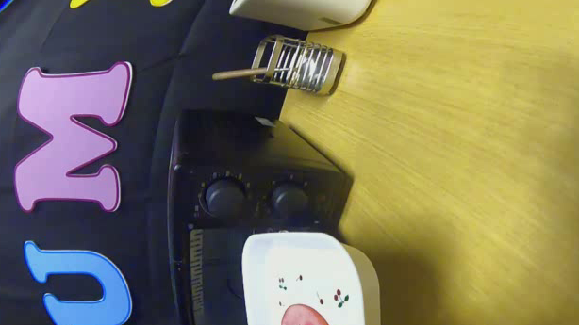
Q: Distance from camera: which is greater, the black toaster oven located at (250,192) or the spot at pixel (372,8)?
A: the spot at pixel (372,8)
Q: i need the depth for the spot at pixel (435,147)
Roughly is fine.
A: roughly 24cm
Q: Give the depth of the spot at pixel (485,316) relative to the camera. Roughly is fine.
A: roughly 17cm
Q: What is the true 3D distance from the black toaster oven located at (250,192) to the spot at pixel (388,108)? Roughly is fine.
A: roughly 16cm
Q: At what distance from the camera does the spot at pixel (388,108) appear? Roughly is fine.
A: roughly 30cm
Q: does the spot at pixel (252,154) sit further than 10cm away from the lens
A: yes
